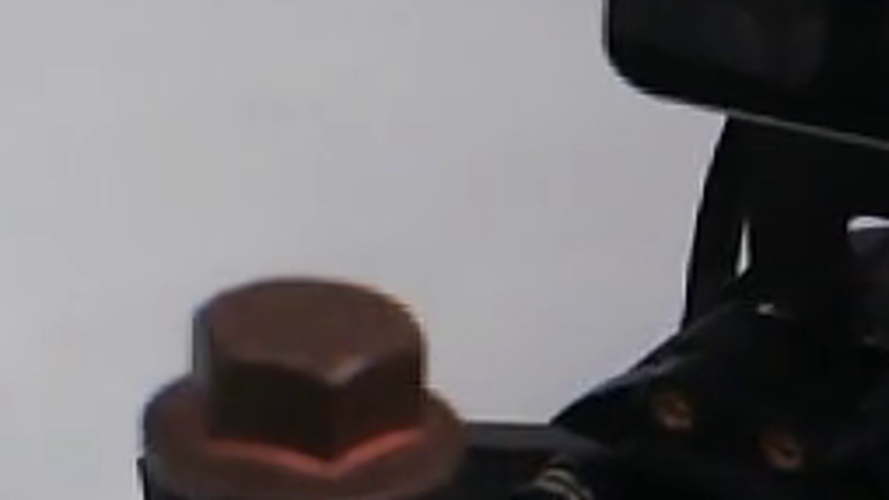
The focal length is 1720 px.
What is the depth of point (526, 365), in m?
0.71
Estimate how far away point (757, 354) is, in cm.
20.0
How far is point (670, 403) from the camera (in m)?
0.19
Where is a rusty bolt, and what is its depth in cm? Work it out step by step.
Pixel: (306, 410)
Edge pixels: (159, 398), (435, 398)
Apparent size = 435 - 159 = 276 px
Physical size ≈ 1.7 cm
Depth = focal length * physical size / apparent size = 1720 * 1.7 / 276 = 10.6 cm
